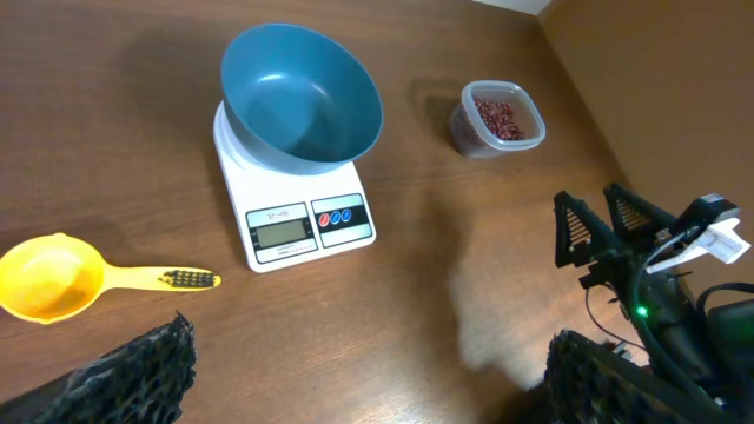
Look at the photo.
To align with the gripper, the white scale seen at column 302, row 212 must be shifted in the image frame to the right.
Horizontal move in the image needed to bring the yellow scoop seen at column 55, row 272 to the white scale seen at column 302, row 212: right.
